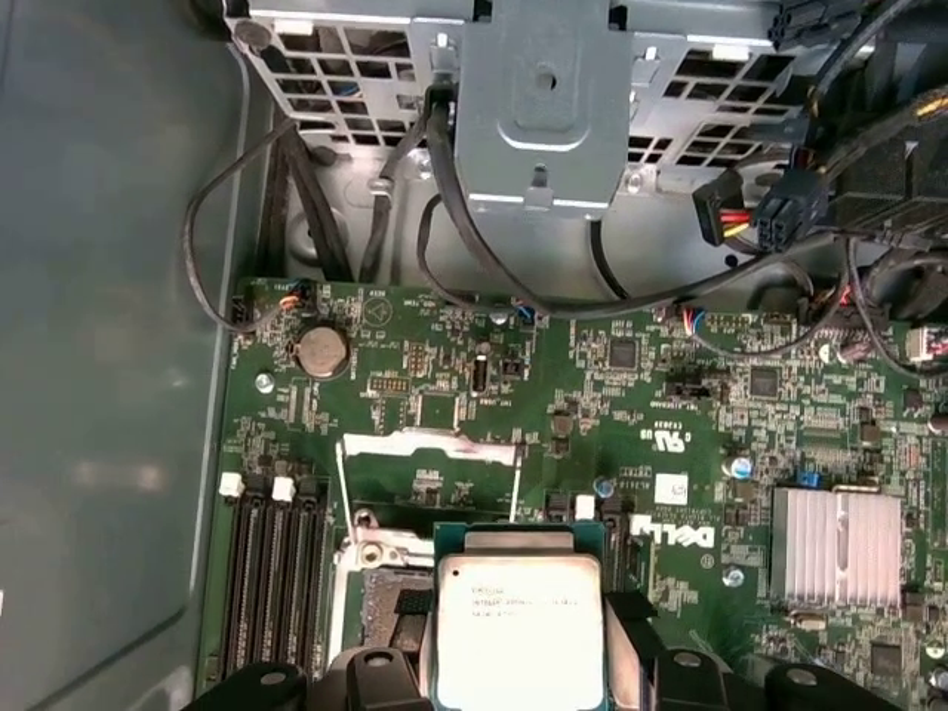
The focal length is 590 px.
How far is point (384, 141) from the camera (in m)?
0.249
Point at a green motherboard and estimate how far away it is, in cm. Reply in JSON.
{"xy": [683, 440], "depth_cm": 23.6}
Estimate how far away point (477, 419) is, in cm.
23.9
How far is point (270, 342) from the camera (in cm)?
24.3
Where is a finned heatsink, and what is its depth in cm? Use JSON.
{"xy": [837, 541], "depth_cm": 22.1}
